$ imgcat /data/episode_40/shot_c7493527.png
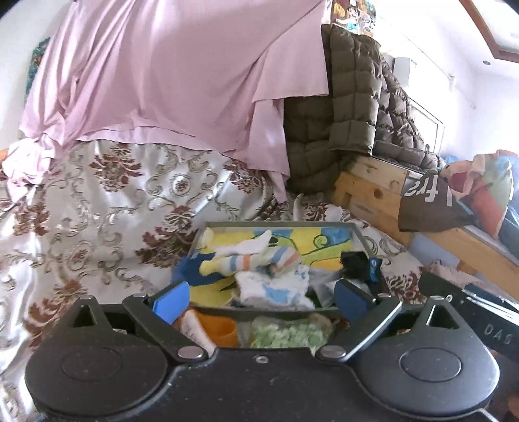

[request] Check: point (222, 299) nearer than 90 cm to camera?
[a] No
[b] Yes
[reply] b
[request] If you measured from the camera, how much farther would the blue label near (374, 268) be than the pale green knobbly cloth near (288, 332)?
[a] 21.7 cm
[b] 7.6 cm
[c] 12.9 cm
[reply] b
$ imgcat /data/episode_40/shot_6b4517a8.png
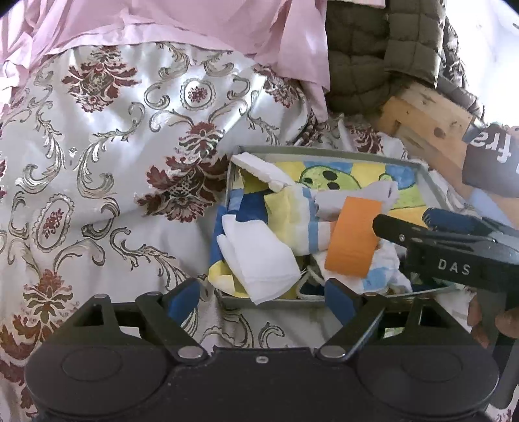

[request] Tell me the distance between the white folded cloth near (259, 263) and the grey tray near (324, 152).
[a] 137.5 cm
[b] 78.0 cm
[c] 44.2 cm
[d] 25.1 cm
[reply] d
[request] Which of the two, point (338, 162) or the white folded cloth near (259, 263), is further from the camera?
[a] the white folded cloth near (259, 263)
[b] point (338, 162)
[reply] b
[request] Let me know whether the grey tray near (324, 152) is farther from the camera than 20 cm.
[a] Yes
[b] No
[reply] a
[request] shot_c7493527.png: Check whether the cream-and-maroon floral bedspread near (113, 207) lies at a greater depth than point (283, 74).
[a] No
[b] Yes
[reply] a
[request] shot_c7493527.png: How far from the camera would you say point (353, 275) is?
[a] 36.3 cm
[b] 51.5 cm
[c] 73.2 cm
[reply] a
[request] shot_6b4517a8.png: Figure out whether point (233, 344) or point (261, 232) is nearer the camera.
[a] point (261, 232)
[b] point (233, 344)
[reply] b
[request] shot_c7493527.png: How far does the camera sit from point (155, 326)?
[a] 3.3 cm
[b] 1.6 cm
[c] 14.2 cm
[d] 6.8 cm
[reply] d
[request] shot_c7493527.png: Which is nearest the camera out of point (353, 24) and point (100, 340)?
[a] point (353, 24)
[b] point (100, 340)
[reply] b
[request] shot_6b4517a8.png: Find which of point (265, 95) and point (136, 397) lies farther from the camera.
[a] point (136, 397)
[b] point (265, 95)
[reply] b
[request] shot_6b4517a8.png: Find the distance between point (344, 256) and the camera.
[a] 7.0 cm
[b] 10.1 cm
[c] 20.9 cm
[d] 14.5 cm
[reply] c
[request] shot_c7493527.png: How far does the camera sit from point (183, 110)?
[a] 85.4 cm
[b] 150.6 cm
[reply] a
